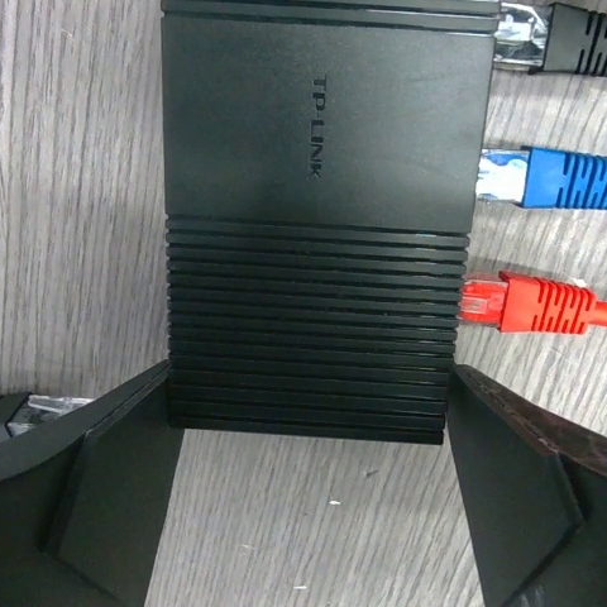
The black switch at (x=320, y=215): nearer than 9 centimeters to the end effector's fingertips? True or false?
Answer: True.
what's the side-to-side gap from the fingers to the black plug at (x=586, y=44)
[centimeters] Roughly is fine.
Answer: The side-to-side move that centers the gripper on the black plug at (x=586, y=44) is 6 centimeters to the right.
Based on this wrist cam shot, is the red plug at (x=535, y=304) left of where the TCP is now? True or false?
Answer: False.
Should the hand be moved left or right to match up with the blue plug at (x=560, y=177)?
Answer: The blue plug at (x=560, y=177) is positioned to the gripper's right.
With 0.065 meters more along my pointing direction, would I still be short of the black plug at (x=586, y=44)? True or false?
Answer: False.
